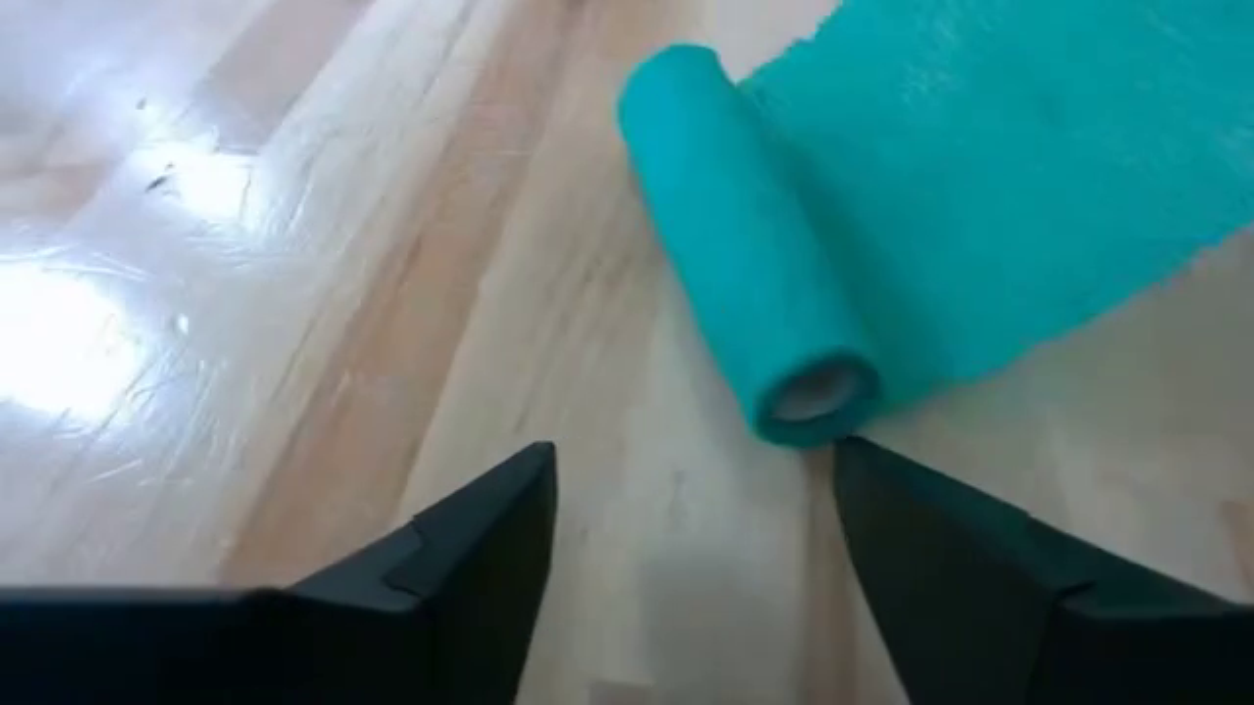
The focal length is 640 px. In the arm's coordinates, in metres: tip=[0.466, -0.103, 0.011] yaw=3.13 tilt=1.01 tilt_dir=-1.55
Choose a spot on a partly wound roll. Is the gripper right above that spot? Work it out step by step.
Partly wound roll: pixel (776, 316)
Where the gripper would land: (688, 508)
Gap right in the picture ~ 0.016 m
Gap up in the picture ~ 0.020 m
Picture right, in the arm's axes = (cos(yaw), sin(yaw)) = (cos(3.13), sin(3.13)) = (-1.000, 0.012)
Picture up, in the arm's axes = (-sin(yaw), cos(yaw)) = (-0.012, -1.000)
Move = gap right * picture right + gap up * picture up = 0.016 * (-1.000, 0.012) + 0.020 * (-0.012, -1.000) = (-0.016, -0.020) m
Goal = tip + move = (0.466, -0.103) + (-0.016, -0.020) = (0.450, -0.123) m
Distance to move = sqrt((-0.016)**2 + (-0.020)**2) = 0.026 m
Lined up (within 0.02 m)? 0.026 >= 0.02, so no
